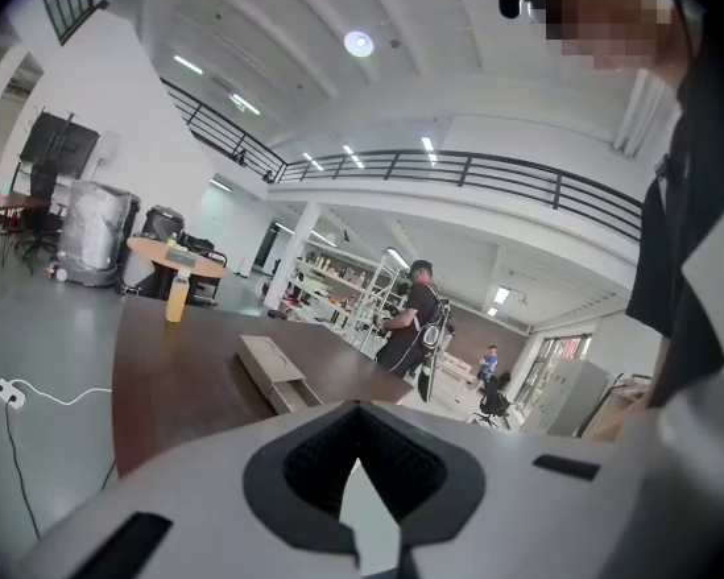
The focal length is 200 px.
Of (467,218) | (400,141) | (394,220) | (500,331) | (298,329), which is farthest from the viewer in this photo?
(500,331)

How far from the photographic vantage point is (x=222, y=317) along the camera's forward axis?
0.773 m

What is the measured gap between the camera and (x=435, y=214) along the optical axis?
243.2 cm

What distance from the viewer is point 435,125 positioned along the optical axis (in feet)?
13.033

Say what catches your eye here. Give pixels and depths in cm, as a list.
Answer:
- drawer (290, 395): 52.3 cm

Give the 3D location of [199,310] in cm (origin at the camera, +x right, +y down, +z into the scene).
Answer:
(-69.7, 8.4, 71.0)

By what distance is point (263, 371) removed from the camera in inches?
19.12

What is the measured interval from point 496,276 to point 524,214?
5.267 ft

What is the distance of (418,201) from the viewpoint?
2.587 m

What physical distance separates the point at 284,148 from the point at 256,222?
143.16 inches

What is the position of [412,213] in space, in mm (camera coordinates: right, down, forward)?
(679, -1037, 2599)

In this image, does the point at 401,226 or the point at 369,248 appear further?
the point at 369,248

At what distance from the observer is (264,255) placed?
21.715 ft

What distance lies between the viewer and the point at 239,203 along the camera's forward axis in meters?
5.399

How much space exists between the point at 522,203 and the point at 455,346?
5.272 meters

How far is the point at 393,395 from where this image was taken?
2.806 ft

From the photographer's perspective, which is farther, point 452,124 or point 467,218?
point 452,124

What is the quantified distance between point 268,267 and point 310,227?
3703 mm
